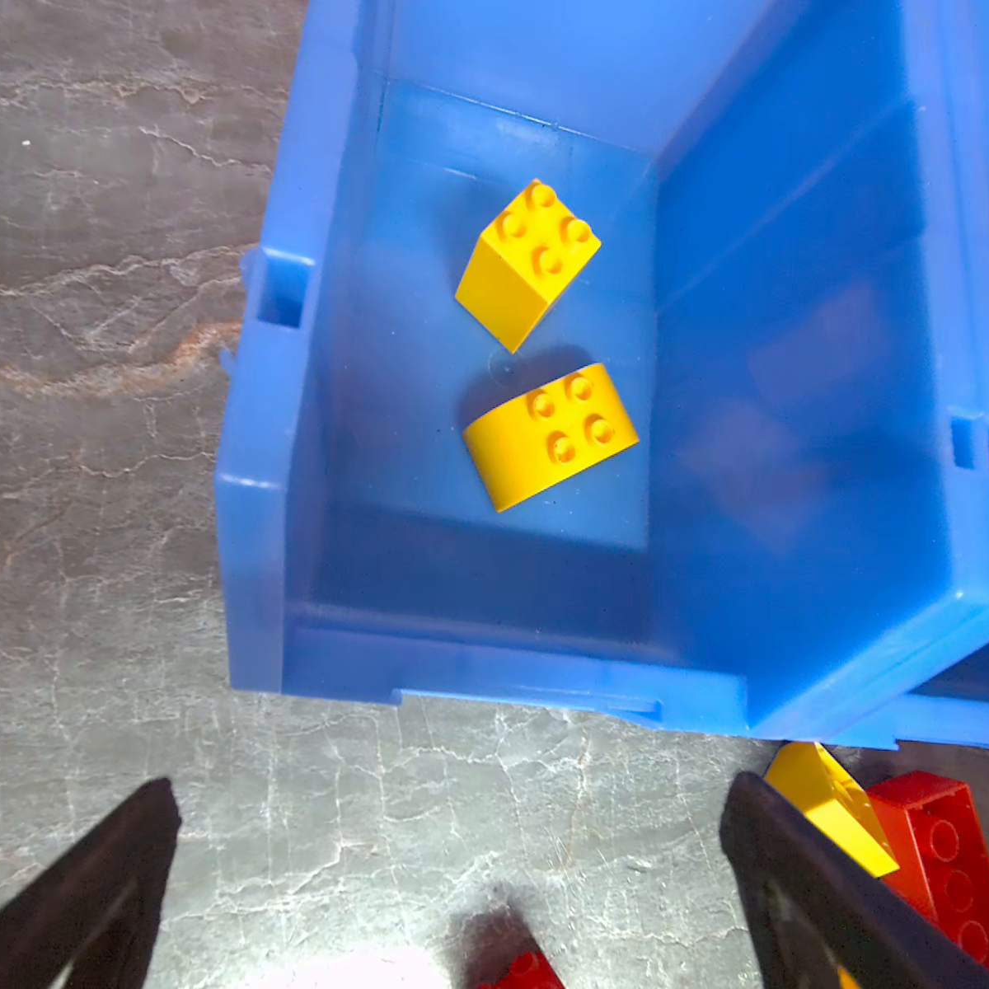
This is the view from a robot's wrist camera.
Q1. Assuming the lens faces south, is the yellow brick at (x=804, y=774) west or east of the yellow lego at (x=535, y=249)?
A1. west

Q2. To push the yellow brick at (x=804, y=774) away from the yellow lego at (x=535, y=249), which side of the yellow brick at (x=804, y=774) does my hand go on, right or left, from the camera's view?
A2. left

